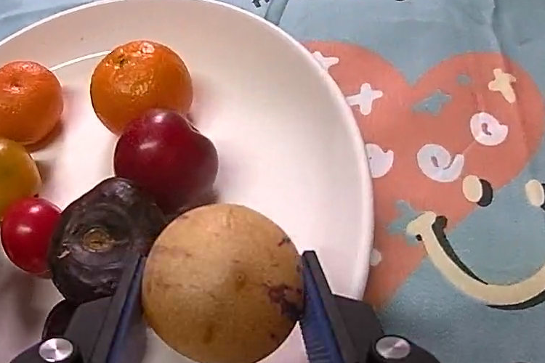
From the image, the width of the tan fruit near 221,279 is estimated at 0.039 m.
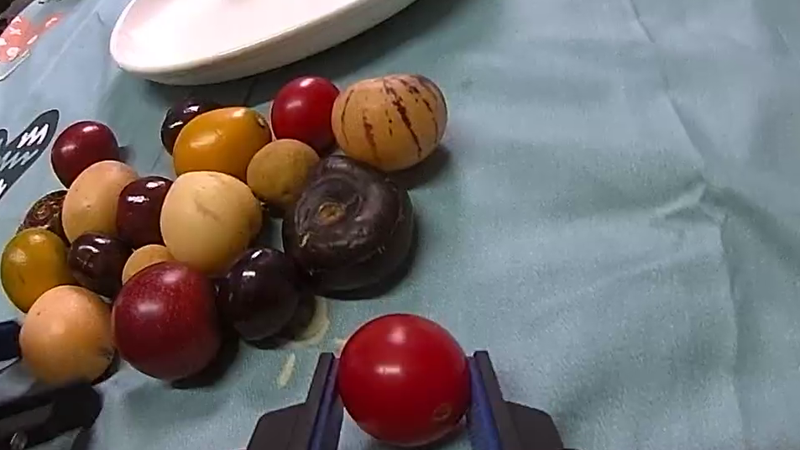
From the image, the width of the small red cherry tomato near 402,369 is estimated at 0.028 m.
